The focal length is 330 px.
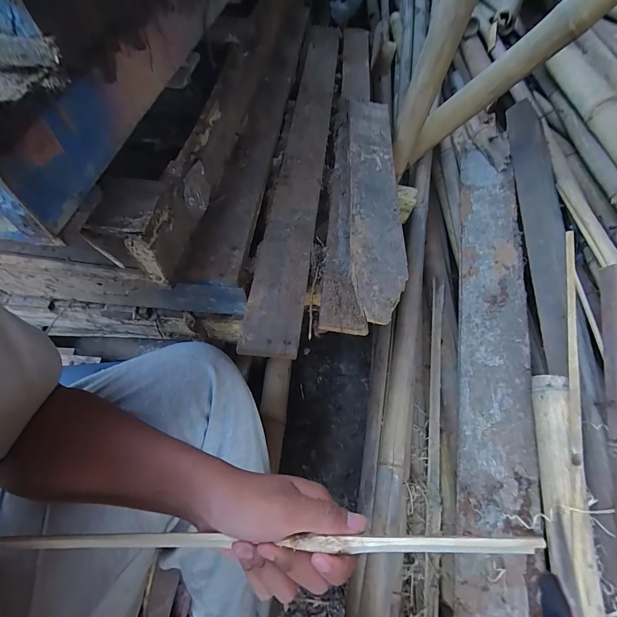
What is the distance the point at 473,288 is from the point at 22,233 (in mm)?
730

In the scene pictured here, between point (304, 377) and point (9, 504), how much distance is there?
25.10 inches

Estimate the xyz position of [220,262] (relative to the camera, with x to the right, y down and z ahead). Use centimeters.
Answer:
(-12.9, -6.7, 48.8)

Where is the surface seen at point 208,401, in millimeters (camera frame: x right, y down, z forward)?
(-126, 117, 415)

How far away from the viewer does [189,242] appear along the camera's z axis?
0.466 metres

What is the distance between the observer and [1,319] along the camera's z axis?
28.5cm

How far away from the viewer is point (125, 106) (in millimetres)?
392

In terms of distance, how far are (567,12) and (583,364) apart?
0.643 metres

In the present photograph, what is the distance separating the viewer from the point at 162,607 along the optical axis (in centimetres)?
49.5

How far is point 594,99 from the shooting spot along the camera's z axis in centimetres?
85.1

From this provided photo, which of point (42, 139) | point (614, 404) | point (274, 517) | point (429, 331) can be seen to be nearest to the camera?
point (274, 517)

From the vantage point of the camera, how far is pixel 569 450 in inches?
18.55

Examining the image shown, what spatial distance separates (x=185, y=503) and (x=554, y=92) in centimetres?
145.0

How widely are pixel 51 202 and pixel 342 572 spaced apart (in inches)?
15.41

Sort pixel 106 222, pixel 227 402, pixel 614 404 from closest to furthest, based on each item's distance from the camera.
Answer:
pixel 106 222 → pixel 227 402 → pixel 614 404

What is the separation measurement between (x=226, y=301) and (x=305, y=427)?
44.8cm

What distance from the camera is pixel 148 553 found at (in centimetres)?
37.1

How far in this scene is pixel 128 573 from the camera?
35.0cm

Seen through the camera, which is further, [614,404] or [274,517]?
[614,404]

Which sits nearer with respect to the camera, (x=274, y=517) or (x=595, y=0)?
(x=274, y=517)

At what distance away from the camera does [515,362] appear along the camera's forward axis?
0.600m

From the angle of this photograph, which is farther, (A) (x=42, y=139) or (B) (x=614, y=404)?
(B) (x=614, y=404)

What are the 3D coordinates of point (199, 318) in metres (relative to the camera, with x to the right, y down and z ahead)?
(-0.192, 0.017, 0.583)
